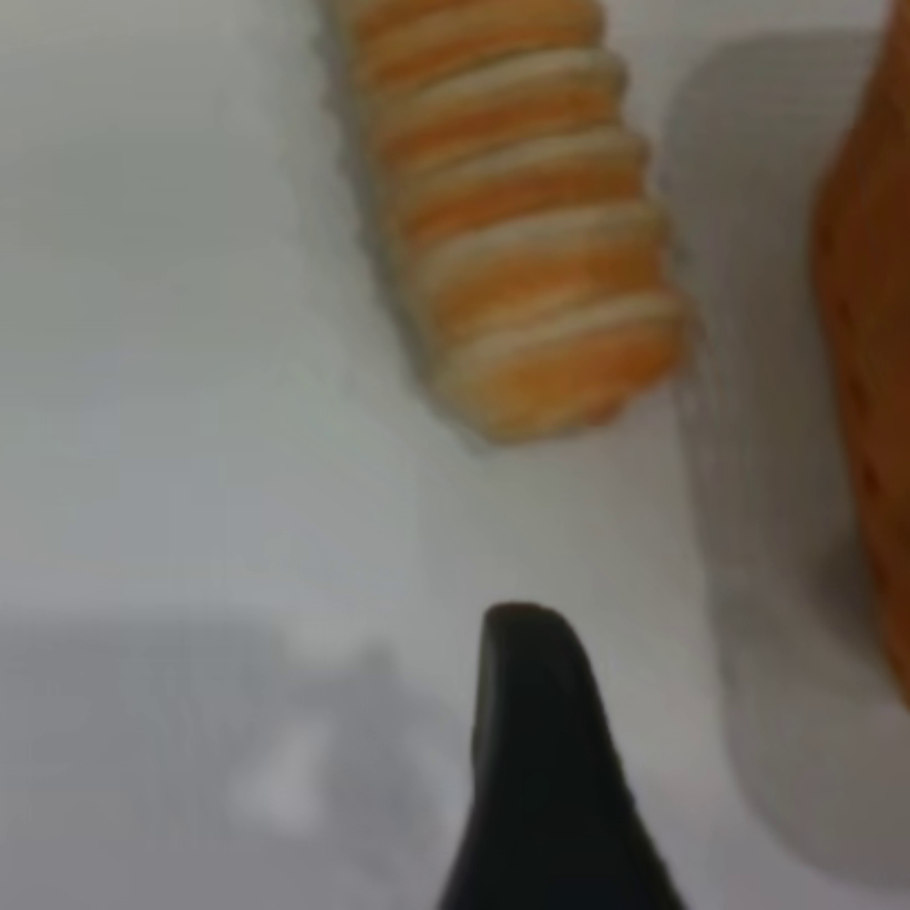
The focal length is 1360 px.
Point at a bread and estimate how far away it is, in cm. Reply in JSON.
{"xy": [524, 234], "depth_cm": 29.1}
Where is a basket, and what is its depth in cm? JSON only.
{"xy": [895, 205], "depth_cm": 26.9}
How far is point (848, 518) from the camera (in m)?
0.326
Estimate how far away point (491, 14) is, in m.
0.304
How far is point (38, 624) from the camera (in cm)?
29.6
